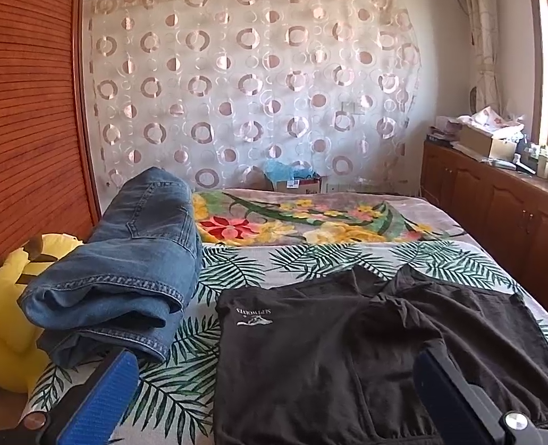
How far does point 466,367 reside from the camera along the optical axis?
0.913 feet

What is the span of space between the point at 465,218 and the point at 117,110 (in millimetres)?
2358

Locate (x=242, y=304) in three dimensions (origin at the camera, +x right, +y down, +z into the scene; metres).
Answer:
(-0.039, 0.099, 0.387)

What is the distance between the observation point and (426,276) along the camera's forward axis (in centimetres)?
45.4

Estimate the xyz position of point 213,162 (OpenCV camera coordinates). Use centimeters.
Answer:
(-40.3, -41.2, 217.7)

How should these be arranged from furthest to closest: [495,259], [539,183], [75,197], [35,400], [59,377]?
[495,259] → [539,183] → [75,197] → [59,377] → [35,400]

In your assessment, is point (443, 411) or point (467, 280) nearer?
point (443, 411)

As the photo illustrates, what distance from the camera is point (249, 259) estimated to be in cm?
51.7

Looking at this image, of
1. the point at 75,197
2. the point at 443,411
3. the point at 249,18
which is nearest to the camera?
the point at 443,411

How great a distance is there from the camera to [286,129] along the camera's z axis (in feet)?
7.072

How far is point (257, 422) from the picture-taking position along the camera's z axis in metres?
0.237

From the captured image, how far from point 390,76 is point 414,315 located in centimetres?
213.8

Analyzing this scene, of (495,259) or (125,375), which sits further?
(495,259)

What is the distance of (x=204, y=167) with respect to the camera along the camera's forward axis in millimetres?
2185

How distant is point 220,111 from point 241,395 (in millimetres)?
2028

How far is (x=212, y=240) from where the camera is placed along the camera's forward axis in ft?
3.886

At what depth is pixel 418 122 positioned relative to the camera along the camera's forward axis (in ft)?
7.114

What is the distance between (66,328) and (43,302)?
0.122 feet

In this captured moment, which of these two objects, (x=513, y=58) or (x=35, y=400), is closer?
(x=35, y=400)

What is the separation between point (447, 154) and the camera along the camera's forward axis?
1.963 meters

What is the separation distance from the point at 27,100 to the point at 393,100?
2.115 meters

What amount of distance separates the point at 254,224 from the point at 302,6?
1562 millimetres

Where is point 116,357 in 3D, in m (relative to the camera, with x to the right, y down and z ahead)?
(-0.053, 0.043, 0.094)
